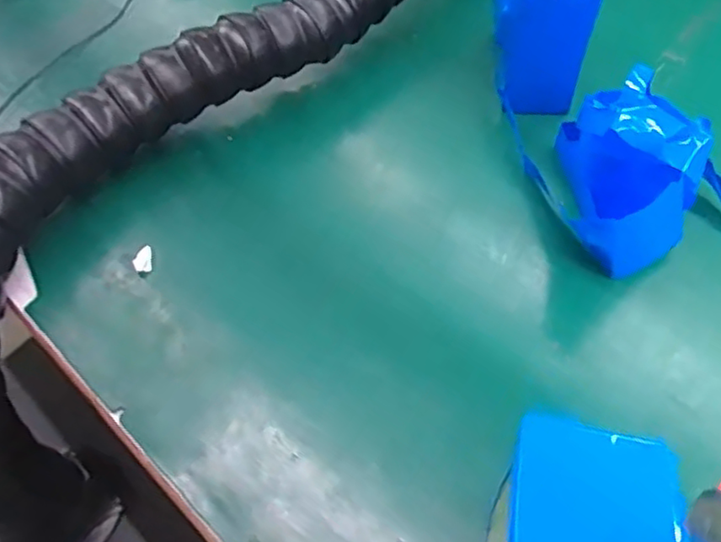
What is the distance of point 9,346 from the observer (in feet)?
2.589

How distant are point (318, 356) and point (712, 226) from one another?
367 mm

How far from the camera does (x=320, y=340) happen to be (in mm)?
496

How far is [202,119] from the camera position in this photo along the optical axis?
604 mm

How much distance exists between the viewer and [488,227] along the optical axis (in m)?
0.546

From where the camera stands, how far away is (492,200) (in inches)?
22.16

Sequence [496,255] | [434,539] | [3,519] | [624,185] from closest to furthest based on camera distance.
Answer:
[434,539] → [624,185] → [496,255] → [3,519]

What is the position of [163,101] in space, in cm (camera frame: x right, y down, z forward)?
(-17.8, -15.7, 56.5)

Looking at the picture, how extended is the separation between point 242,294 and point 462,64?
37.7cm

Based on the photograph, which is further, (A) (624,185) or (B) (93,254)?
(B) (93,254)

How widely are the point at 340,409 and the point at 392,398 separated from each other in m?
0.038

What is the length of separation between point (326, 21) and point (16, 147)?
298 millimetres

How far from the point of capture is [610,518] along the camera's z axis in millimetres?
276

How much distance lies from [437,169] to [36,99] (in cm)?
45.2

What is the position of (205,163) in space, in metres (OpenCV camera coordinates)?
(-0.147, -0.105, 0.598)

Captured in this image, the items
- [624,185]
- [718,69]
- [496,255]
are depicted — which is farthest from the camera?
[718,69]

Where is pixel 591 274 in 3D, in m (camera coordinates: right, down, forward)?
(0.199, 0.002, 0.515)

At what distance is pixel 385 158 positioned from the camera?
61.4cm

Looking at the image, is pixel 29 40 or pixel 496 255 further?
pixel 29 40

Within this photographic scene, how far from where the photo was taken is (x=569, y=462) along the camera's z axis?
288 millimetres

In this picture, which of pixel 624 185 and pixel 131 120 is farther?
pixel 131 120

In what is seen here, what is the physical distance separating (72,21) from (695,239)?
2.388 feet

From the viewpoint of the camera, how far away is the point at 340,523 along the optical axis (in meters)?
0.423
